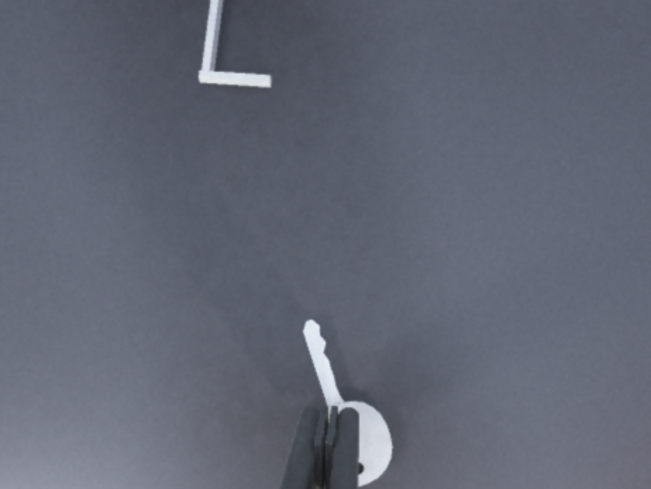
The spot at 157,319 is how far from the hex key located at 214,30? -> 4.4 inches
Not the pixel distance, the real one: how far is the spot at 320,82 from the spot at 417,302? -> 3.7 inches
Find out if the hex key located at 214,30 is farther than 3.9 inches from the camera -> Yes
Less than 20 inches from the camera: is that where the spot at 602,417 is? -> Yes
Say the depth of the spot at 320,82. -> 8.2 inches
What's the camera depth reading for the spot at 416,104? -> 8.1 inches
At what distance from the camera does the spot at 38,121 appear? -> 8.3 inches
